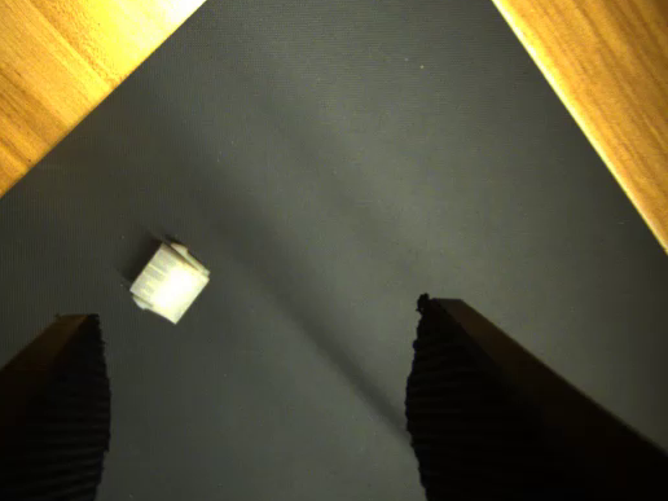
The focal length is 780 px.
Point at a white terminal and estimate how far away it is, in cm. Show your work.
Location: (171, 281)
Opposite edges: (150, 310), (190, 255)
Apparent size = sqrt((190 - 150)^2 + (310 - 255)^2) = 68 px
Real size ≈ 2.5 cm
Distance = focal length * real size / apparent size = 780 * 2.5 / 68 = 28.7 cm
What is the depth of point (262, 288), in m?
0.288
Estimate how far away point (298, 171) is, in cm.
27.9
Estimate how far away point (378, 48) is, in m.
0.270
